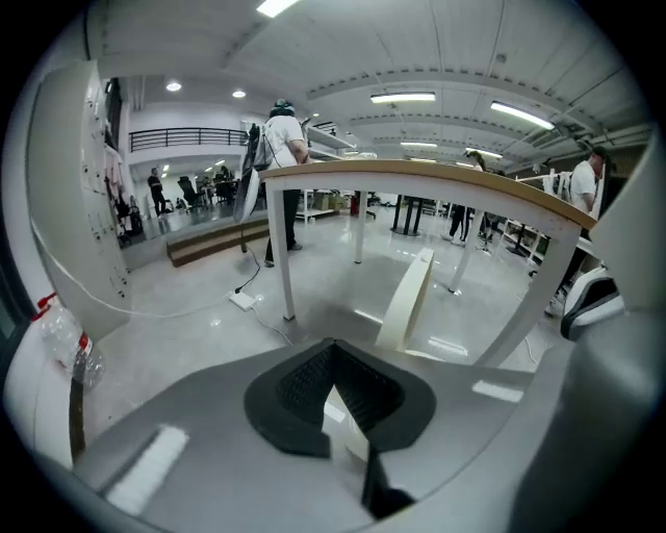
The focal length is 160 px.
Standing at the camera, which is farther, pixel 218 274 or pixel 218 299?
pixel 218 274

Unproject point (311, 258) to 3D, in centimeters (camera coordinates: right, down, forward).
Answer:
(-20.9, -5.1, 160.6)

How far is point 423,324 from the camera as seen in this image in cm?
83.5

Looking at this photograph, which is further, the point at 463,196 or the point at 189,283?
the point at 189,283

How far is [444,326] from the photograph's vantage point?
0.81m

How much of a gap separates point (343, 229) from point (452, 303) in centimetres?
201.2

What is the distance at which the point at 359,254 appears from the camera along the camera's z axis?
1512 millimetres

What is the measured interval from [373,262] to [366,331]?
874 mm

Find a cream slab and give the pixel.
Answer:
(406,297)

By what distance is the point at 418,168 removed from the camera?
0.27 meters

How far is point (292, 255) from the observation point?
166.7 cm

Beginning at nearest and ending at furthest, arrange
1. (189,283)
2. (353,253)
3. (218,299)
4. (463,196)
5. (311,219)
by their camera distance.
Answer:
(463,196) → (218,299) → (189,283) → (353,253) → (311,219)

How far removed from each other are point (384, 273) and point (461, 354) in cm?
87.8

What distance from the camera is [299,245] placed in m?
1.86

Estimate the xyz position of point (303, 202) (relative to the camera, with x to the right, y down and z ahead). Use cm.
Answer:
(-62.1, -133.2, 326.1)

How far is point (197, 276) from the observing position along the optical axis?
3.987ft

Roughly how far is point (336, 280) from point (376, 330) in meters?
0.54

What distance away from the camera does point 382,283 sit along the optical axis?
1.22m
